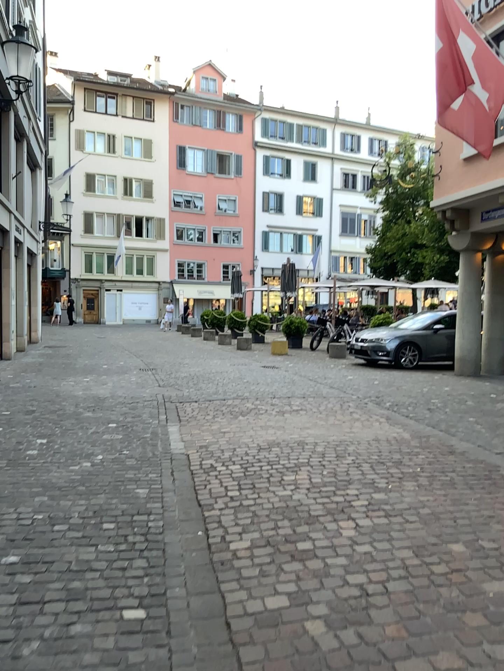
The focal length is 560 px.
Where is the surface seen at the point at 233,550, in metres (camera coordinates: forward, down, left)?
(3.05, 1.22, 0.09)

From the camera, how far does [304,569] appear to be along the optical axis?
2811mm

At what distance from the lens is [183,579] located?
9.00 ft

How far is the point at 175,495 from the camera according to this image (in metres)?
3.95

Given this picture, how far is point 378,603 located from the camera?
2.47 m

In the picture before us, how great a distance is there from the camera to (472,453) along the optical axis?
4938 millimetres

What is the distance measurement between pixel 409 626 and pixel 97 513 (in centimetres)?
208

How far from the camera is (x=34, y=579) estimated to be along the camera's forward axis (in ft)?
8.86

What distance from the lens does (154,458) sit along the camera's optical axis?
15.8 feet

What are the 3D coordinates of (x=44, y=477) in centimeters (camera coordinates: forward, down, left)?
(425, 114, 157)

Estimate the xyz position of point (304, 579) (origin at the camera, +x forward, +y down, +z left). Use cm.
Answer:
(270, 122, -26)

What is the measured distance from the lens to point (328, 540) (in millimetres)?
3145

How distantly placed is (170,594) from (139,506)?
3.93 feet

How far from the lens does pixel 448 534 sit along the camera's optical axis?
3203mm
